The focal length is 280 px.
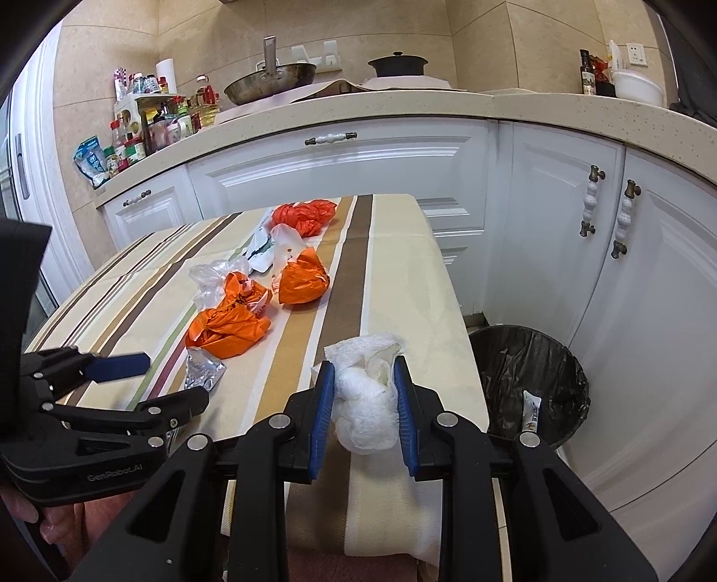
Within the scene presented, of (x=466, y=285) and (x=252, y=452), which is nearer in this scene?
(x=252, y=452)

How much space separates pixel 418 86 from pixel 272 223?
60.1 centimetres

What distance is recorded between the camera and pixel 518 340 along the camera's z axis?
0.488 metres

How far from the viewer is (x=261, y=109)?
23.61 inches

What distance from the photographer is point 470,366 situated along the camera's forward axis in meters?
0.170

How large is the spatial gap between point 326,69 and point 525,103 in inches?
33.32

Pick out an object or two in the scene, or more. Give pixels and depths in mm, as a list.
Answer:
- white tissue wad (368, 403): 106 mm
- black bin (524, 381): 459 mm

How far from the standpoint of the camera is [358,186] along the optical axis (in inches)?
24.98

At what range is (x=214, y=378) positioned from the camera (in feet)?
0.562

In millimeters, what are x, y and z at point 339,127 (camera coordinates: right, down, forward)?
(-51, -397, 540)

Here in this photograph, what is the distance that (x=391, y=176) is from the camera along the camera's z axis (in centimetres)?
62.4

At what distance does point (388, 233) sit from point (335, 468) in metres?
0.287

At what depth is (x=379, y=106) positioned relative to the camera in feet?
1.645

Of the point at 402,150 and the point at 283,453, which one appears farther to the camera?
the point at 402,150

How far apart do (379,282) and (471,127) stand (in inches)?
22.10

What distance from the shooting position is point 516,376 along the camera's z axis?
18.55 inches

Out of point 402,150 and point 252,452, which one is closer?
point 252,452

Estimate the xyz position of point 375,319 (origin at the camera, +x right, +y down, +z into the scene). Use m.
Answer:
(0.011, 0.015, 0.213)
